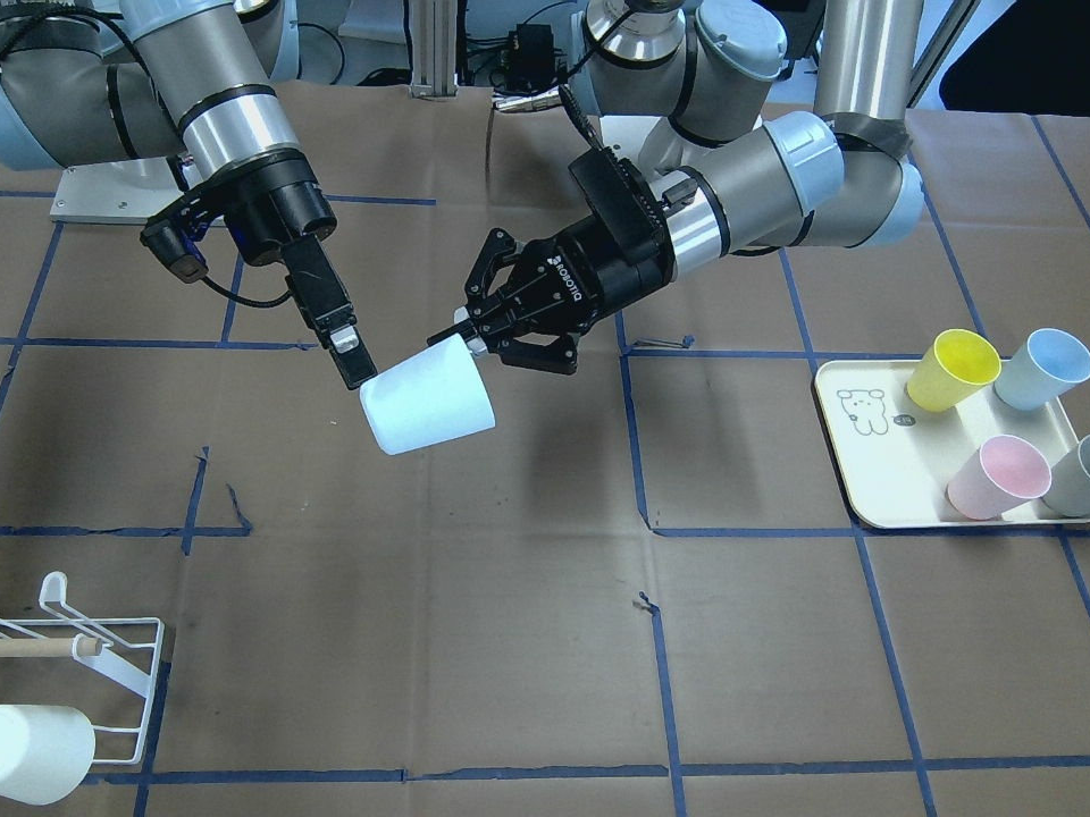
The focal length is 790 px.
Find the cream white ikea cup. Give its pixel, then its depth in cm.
(30, 752), 58.9 cm
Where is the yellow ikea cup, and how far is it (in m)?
(957, 363), 0.944 m
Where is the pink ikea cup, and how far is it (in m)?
(1006, 472), 0.877 m
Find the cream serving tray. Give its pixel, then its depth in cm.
(899, 458), 92.3 cm
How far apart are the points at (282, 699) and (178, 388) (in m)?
0.384
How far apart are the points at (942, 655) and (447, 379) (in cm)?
61.8
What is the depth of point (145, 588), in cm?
80.9
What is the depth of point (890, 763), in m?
0.761
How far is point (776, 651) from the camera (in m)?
0.806
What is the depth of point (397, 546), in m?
0.839
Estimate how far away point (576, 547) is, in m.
0.854
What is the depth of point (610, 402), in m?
0.944
